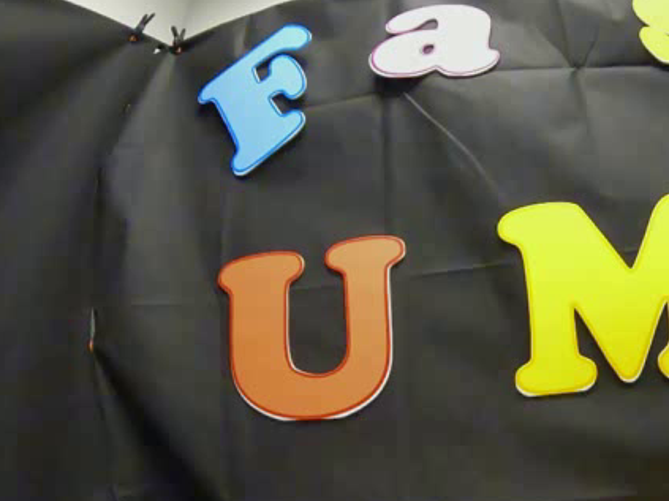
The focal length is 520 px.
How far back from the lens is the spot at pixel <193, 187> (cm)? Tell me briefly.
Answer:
That's 88 centimetres.
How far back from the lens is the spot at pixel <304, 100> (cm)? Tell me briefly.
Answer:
Around 85 centimetres.
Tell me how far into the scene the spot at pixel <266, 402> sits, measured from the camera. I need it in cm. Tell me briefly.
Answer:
The camera is 73 centimetres from the spot at pixel <266, 402>.
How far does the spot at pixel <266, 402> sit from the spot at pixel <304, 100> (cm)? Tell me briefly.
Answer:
Somewhere around 56 centimetres.
